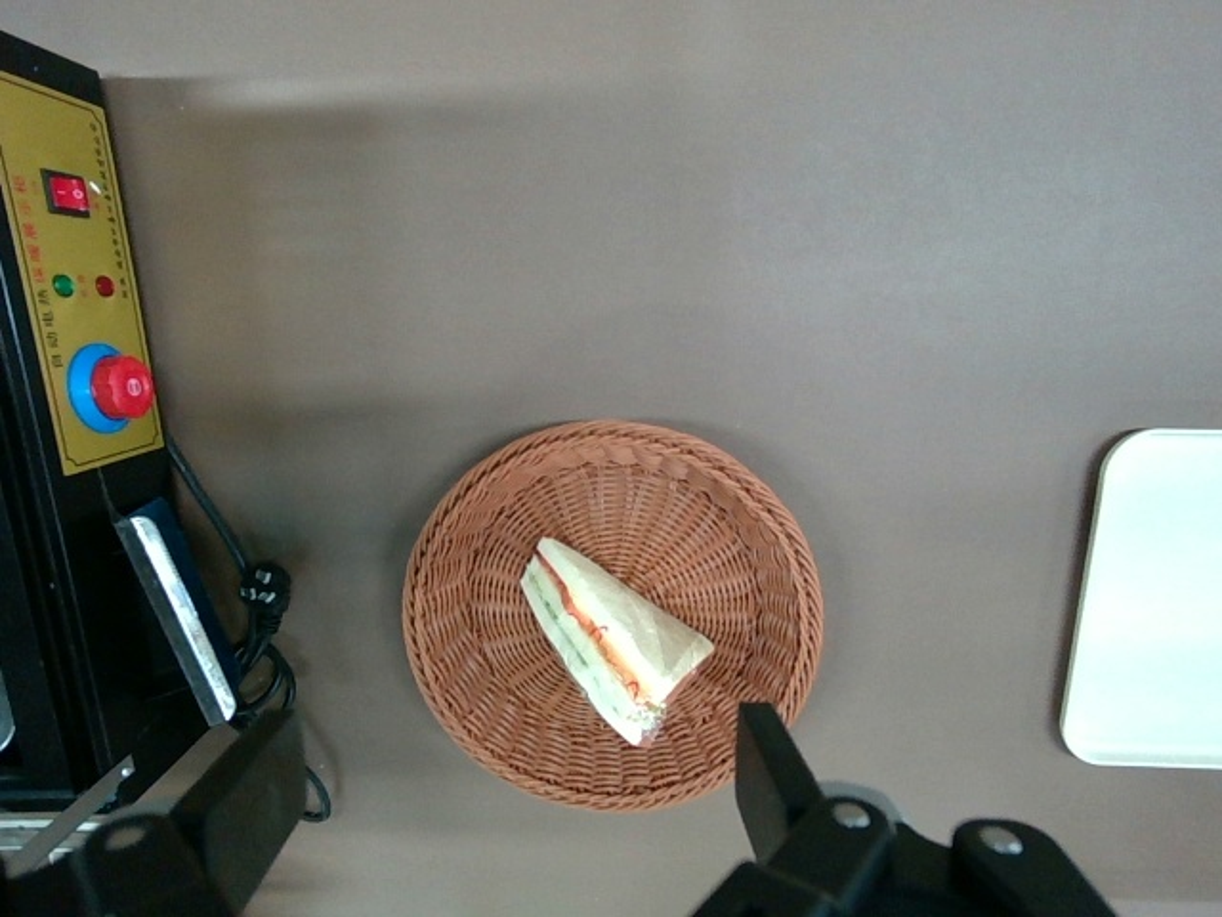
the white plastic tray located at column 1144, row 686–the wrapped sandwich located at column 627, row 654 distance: 41.0 centimetres
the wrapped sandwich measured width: 6.8 centimetres
